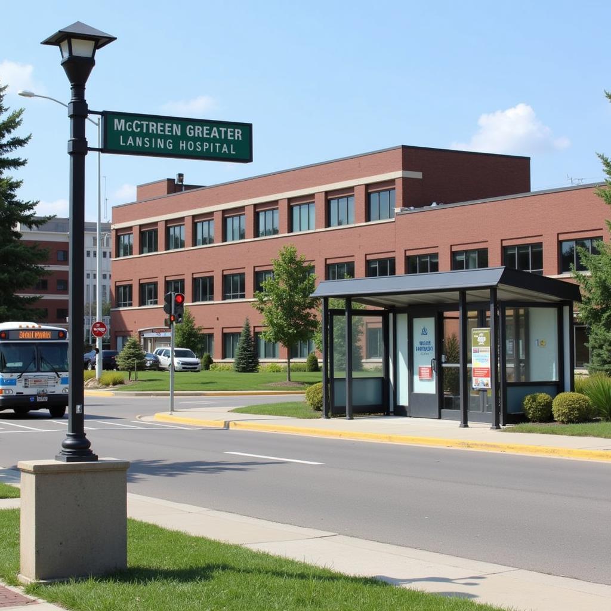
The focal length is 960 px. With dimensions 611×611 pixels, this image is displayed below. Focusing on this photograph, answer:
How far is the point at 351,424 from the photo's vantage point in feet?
74.7

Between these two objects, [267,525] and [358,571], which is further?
[267,525]

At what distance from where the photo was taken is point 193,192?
73.3 metres

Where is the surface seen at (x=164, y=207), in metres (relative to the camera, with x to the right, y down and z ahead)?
(-11.20, -7.79, 76.25)

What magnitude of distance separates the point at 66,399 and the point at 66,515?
19.1 meters

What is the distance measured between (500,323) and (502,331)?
222mm

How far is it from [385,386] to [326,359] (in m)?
2.09

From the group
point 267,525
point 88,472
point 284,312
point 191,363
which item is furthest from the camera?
point 191,363

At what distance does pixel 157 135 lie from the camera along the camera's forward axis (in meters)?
8.53

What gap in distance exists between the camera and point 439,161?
5769 centimetres

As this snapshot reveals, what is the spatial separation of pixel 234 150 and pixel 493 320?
42.6 ft

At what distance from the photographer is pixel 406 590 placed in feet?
22.3

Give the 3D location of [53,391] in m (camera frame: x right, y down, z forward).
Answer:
(-6.97, 2.39, 26.64)

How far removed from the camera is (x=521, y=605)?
21.7ft

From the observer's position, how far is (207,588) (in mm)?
6551

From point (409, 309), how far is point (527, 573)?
1682 cm

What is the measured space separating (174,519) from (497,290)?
42.3ft

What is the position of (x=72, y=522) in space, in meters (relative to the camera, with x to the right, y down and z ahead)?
(-1.69, 1.58, 6.98)

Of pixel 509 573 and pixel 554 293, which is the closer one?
pixel 509 573

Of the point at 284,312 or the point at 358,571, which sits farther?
the point at 284,312

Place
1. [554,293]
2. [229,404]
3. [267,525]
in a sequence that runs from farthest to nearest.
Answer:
[229,404] > [554,293] > [267,525]

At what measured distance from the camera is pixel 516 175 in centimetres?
6150

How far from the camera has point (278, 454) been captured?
17312 millimetres
